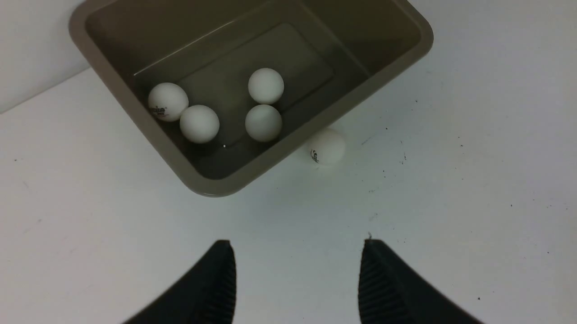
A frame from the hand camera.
<question>Please work out how wide the plain ball at (199,118) is. I need it in inches. Digits only.</question>
<answer>1.6</answer>
<question>Estimate how far the white table tennis ball at (167,96) lies from the plain ball at (199,118) in the physical scene. I need it in inches. Digits only.</question>
<answer>1.5</answer>
<question>If I'm looking through this camera, how far away is the plain ball at (199,118) (inches)? Digits only.</question>
<answer>16.2</answer>
